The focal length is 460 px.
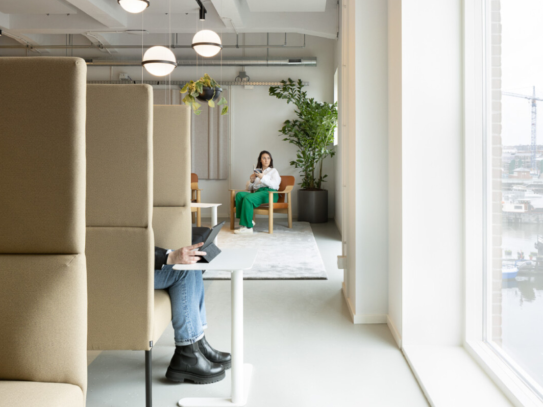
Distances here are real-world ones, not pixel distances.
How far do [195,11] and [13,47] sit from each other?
12.2ft

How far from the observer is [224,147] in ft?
29.3

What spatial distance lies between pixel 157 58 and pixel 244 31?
98.4 inches

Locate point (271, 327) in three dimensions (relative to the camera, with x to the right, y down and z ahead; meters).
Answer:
(0.00, 0.78, 2.89)

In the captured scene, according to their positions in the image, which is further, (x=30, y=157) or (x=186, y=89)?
(x=186, y=89)

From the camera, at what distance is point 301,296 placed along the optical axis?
141 inches

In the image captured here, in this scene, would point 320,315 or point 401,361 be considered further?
point 320,315

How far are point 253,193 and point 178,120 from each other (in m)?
4.76

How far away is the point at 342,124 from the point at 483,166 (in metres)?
1.63

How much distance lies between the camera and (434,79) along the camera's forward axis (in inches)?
93.9

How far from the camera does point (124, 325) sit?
183 centimetres

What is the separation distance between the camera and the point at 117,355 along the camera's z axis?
2.47 metres

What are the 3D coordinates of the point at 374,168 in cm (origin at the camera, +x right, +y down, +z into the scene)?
(65, -22, 288)

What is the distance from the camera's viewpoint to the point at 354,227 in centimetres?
300

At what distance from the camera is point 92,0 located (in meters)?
5.86

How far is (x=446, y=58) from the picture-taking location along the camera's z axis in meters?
2.37

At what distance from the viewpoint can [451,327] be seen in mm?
2405

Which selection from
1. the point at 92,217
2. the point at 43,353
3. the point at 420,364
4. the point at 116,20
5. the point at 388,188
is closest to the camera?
the point at 43,353

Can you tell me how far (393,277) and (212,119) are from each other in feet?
22.2

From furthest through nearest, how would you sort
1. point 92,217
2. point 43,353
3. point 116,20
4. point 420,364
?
point 116,20 > point 420,364 > point 92,217 > point 43,353

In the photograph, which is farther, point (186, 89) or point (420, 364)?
point (186, 89)

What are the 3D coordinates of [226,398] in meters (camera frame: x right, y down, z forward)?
(-0.19, 0.83, 1.98)

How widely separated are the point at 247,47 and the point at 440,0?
6.61 m
